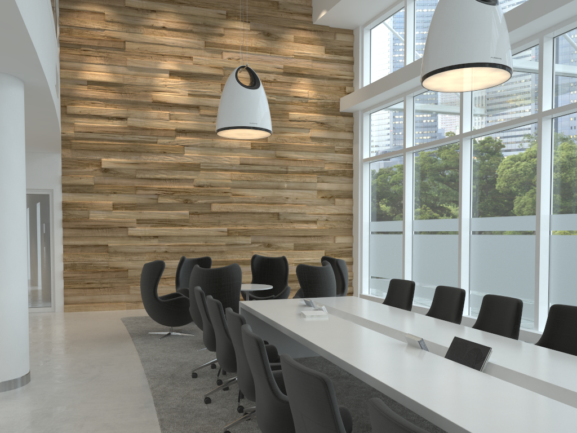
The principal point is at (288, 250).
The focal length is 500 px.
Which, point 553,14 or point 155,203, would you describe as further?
point 155,203

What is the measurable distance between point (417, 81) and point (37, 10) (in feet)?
21.6

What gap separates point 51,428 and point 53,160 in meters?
7.03

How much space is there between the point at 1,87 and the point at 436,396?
15.7 ft

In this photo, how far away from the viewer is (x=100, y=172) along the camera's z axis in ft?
32.5

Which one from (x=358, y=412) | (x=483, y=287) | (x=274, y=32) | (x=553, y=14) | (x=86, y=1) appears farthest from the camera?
(x=274, y=32)

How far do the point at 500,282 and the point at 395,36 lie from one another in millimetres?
5617

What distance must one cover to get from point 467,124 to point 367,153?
10.3ft

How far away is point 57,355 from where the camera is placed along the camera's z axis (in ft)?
20.8

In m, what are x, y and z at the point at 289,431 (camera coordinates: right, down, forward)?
(0.01, 1.02, 2.83)

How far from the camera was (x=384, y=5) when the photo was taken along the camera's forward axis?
399 inches

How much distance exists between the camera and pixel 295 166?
11005 mm

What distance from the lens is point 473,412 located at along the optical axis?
2256 millimetres

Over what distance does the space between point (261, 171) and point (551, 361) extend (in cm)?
838

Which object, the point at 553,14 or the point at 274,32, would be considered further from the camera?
the point at 274,32

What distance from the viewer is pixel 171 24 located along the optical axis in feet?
33.3

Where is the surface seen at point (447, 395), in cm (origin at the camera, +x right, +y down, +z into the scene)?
(79, 72, 250)

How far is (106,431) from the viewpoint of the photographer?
3921mm

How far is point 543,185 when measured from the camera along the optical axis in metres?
6.86

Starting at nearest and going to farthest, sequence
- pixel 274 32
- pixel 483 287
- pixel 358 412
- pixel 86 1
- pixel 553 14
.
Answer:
pixel 358 412 → pixel 553 14 → pixel 483 287 → pixel 86 1 → pixel 274 32

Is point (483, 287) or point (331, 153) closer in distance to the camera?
point (483, 287)

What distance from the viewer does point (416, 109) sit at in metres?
9.68

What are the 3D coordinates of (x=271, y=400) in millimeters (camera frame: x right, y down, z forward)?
(-93, 840, 2810)
